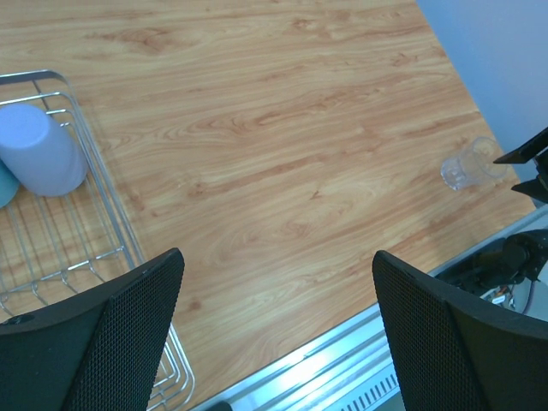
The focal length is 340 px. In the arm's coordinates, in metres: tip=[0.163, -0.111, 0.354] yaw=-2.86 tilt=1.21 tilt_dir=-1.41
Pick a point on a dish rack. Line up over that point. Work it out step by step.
Dish rack: at (65, 244)
Where the gripper would land: (203, 299)
Offset right in the picture: about -0.183 m
Offset up in the picture: about 0.063 m
Picture right, in the arm's axes = (cos(yaw), sin(yaw)) = (cos(-2.86), sin(-2.86)) = (-0.961, -0.278)
Picture up, in the arm's axes = (-sin(yaw), cos(yaw)) = (0.278, -0.961)
Move = offset right * picture right + offset up * picture up = -0.183 * (-0.961, -0.278) + 0.063 * (0.278, -0.961) = (0.193, -0.010) m
Goal = tip + move = (0.163, -0.111) + (0.193, -0.010) = (0.356, -0.121) m
Distance to move = sqrt(0.193^2 + (-0.010)^2) = 0.193 m
Lined up to begin with (within 0.02 m)? 0.193 >= 0.02, so no
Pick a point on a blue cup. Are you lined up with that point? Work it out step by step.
Blue cup: at (8, 181)
Where the gripper would land: (203, 299)
Offset right in the picture: about -0.240 m
Offset up in the picture: about 0.123 m
Picture right, in the arm's axes = (cos(yaw), sin(yaw)) = (cos(-2.86), sin(-2.86)) = (-0.961, -0.278)
Picture up, in the arm's axes = (-sin(yaw), cos(yaw)) = (0.278, -0.961)
Move = offset right * picture right + offset up * picture up = -0.240 * (-0.961, -0.278) + 0.123 * (0.278, -0.961) = (0.265, -0.051) m
Goal = tip + move = (0.163, -0.111) + (0.265, -0.051) = (0.428, -0.162) m
Distance to move = sqrt(0.265^2 + (-0.051)^2) = 0.270 m
Lined up (within 0.02 m)? 0.270 >= 0.02, so no
